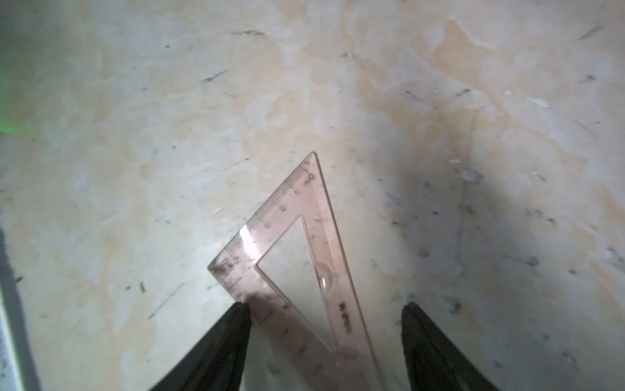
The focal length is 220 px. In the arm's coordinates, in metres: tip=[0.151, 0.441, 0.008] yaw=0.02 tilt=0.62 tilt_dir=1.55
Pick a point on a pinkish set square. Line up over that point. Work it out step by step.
Pinkish set square: at (282, 208)
Spot straight below the gripper: (322, 315)
Gap right in the image ≈ -0.018 m
Gap up in the image ≈ 0.043 m
Image right, in the arm's axes = (cos(yaw), sin(yaw)) = (cos(0.02), sin(0.02)) = (1.000, 0.020)
Image up, in the arm's axes = (-sin(yaw), cos(yaw)) = (-0.020, 1.000)
Move = gap right * image right + gap up * image up = -0.018 * (1.000, 0.020) + 0.043 * (-0.020, 1.000) = (-0.019, 0.043) m
Target = tip + move = (0.151, 0.441) + (-0.019, 0.043) = (0.132, 0.484) m
Distance to move = sqrt((-0.019)^2 + 0.043^2) = 0.047 m
Lined up to begin with (within 0.02 m)? 0.047 >= 0.02, so no
